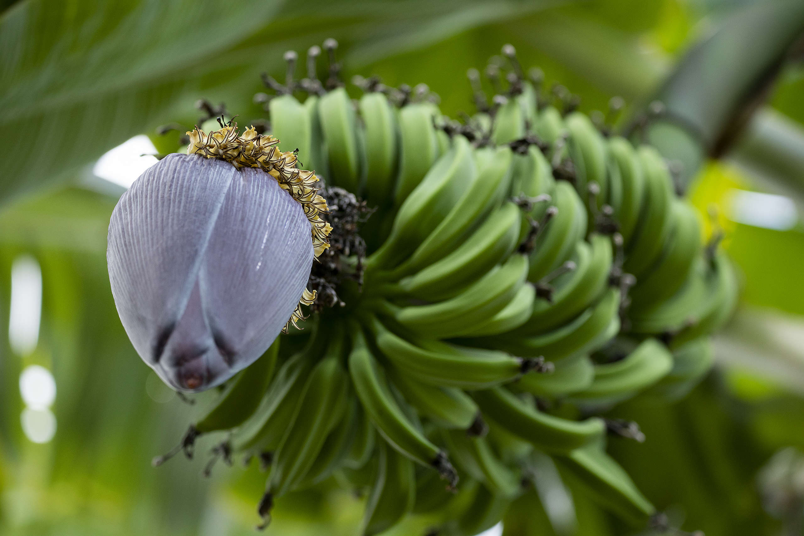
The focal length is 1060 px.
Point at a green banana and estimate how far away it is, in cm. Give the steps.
Position in the image: (391, 411)
Edges: (352, 329), (453, 486)
Apparent span = √((453 - 352)² + (486 - 329)²) = 187 px
True span ≈ 12.5 cm
Depth = focal length · true span / apparent span = 1060 · 12.5 / 187 = 70.9 cm
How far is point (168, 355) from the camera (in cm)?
51.2
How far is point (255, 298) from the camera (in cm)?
52.3
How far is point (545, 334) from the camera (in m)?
0.81
